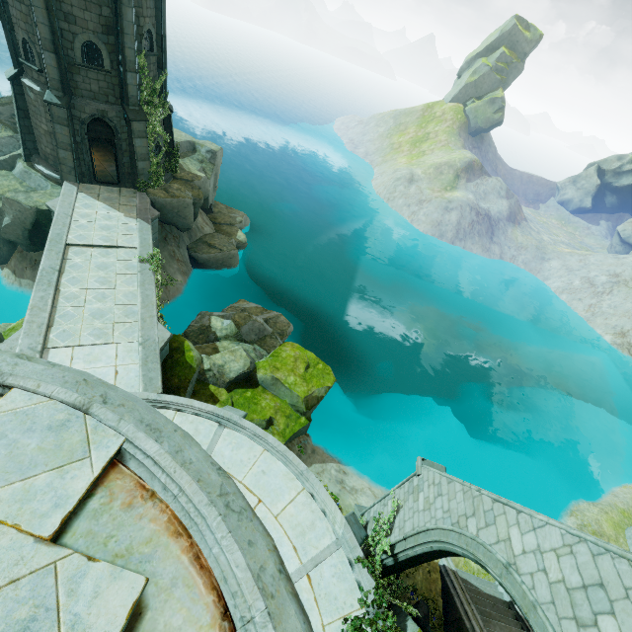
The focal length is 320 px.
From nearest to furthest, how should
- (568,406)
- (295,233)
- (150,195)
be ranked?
(150,195)
(568,406)
(295,233)

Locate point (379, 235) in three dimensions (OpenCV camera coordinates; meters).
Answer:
(8.65, -10.93, 42.91)

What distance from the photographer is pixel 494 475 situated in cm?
1888

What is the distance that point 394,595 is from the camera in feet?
37.8

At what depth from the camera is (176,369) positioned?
12852 mm

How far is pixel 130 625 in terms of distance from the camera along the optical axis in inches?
67.6

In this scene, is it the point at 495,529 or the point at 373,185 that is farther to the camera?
the point at 373,185

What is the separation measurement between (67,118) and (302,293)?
24151 mm

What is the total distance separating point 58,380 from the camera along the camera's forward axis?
2.43m

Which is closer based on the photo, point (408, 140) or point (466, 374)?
point (466, 374)

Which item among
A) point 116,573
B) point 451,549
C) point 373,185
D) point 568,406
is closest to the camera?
point 116,573

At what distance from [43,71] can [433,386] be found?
110 feet

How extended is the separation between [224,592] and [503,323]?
4219 cm

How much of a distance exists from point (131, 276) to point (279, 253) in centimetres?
2563

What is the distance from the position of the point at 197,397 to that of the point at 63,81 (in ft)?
53.9

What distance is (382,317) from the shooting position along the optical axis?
1470 inches

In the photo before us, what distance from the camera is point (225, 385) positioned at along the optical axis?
1423cm

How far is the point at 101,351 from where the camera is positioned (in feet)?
37.3

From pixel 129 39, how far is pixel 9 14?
5.34 m

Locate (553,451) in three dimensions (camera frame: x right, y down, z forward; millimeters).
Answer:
(16851, 9634, 22422)

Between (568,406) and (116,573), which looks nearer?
(116,573)

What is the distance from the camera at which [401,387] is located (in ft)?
90.5

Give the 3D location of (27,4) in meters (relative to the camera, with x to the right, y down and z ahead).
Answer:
(-12.55, -13.53, 13.73)
